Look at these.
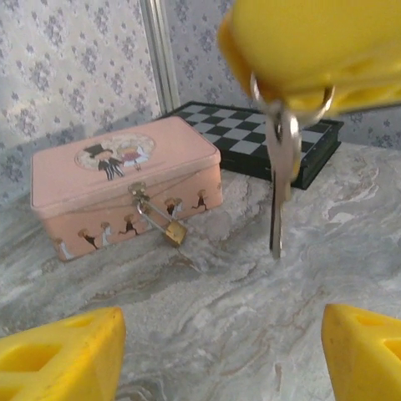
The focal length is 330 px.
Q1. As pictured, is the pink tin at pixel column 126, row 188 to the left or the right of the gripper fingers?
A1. left

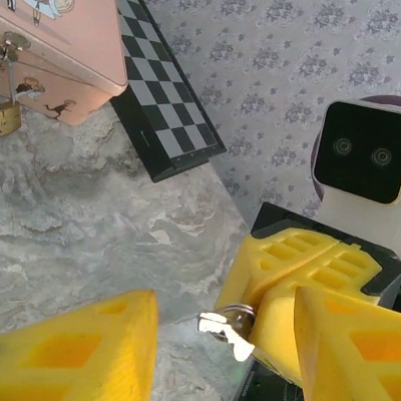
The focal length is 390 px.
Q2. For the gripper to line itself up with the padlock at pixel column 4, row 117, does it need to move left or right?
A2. left

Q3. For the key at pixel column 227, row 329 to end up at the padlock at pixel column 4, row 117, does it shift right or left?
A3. left

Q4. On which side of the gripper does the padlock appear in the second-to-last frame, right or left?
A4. left

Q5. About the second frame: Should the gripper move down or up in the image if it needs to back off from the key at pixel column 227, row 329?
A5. up

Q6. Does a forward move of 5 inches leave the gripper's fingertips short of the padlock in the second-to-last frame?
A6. yes

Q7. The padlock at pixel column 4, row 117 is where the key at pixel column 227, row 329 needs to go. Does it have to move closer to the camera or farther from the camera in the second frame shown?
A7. farther

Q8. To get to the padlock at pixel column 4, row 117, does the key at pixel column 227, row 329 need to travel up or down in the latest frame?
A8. up

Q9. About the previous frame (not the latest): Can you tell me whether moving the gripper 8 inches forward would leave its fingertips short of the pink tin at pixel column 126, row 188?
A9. yes

